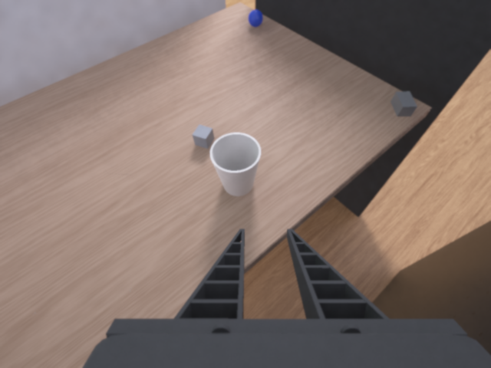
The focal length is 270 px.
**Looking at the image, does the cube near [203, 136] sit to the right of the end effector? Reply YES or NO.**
NO

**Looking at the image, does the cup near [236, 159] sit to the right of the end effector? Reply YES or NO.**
NO

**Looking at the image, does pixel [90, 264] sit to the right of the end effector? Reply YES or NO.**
NO

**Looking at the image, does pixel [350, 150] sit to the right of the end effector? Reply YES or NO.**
YES

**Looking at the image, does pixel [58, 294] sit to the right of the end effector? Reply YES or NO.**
NO

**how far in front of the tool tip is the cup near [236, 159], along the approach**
342mm

